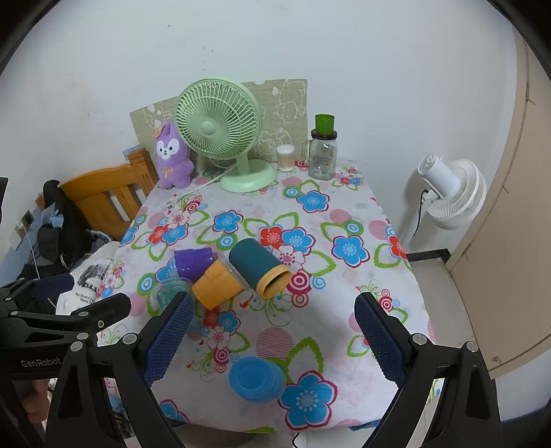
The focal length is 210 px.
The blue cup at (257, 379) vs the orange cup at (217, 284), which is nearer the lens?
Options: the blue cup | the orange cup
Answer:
the blue cup
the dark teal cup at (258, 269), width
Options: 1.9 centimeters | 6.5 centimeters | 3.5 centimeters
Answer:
6.5 centimeters
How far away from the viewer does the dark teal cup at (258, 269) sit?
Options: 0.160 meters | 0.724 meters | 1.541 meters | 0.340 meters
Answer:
0.340 meters
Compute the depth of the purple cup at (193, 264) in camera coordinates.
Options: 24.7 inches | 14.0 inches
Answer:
14.0 inches
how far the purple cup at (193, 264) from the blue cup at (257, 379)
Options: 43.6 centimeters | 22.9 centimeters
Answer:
22.9 centimeters
